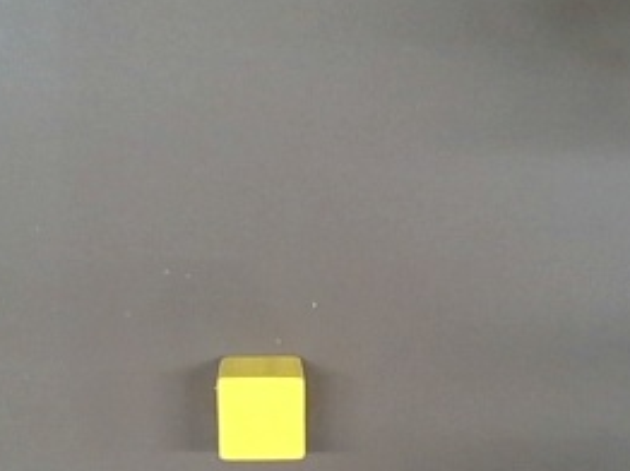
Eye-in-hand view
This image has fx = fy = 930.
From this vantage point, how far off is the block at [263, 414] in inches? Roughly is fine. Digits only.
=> 20
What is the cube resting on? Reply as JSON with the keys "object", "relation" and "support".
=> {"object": "yellow cube", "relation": "on", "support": "plain grey surface"}
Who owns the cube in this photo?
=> I can't tell from the photo who owns it.
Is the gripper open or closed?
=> Can't tell, no gripper in view
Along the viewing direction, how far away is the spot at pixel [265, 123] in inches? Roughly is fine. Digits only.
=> 22
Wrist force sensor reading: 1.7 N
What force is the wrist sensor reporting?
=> 1.7 N
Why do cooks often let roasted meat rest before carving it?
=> Resting helps the meat hold on to its juices when it is cut.
